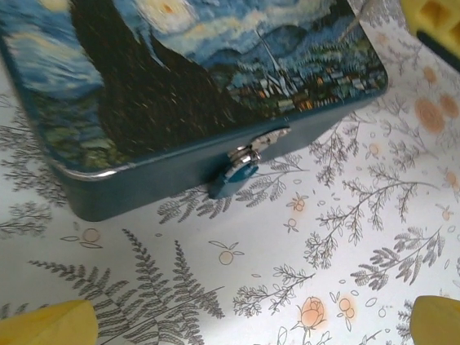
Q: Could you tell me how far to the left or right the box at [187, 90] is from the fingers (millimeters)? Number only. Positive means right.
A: -25
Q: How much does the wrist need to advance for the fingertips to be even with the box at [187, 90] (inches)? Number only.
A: 2.3
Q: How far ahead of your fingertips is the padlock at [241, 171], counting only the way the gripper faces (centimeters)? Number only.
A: 9.1
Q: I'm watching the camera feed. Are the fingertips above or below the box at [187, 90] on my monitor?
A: below
